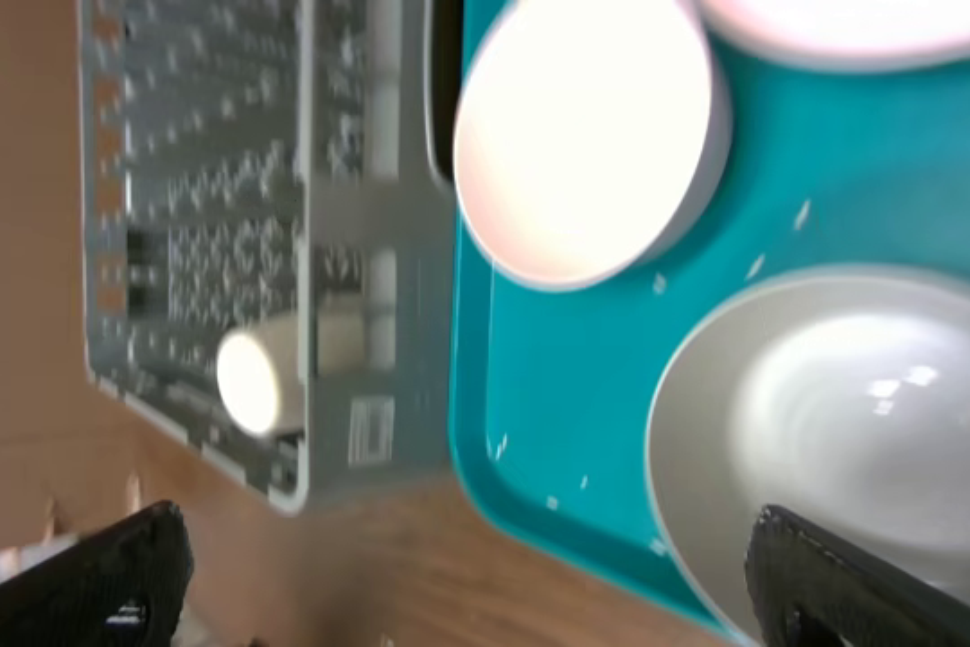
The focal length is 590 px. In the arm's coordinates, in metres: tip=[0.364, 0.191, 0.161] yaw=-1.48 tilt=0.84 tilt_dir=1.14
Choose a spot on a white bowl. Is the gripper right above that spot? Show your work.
White bowl: pixel (591, 123)
Going straight down, the gripper lands at: (780, 403)
Gap right in the picture ≈ -0.077 m
Gap up in the picture ≈ 0.114 m
Picture right, in the arm's axes = (cos(yaw), sin(yaw)) = (cos(-1.48), sin(-1.48)) = (0.091, -0.996)
Picture up, in the arm's axes = (-sin(yaw), cos(yaw)) = (0.996, 0.091)
Move = gap right × picture right + gap up × picture up = -0.077 × (0.091, -0.996) + 0.114 × (0.996, 0.091) = (0.107, 0.087) m
Goal = tip + move = (0.364, 0.191) + (0.107, 0.087) = (0.471, 0.278) m
Length of the move = √(0.107² + 0.087²) = 0.138 m
Lined up (within 0.02 m)? 0.138 ≥ 0.02, so no
